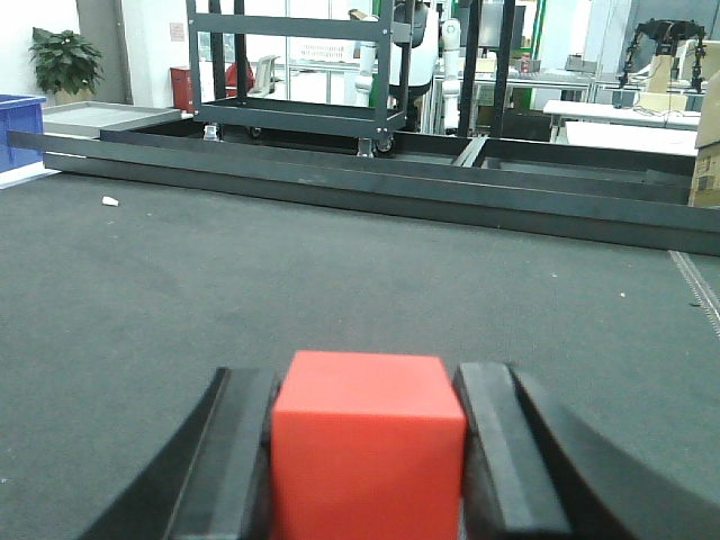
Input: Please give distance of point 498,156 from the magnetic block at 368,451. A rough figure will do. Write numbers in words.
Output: one hundred seventy-nine centimetres
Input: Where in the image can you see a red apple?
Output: red apple not found
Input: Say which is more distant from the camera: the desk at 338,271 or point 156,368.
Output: the desk at 338,271
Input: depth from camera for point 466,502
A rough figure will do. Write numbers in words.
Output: nine centimetres
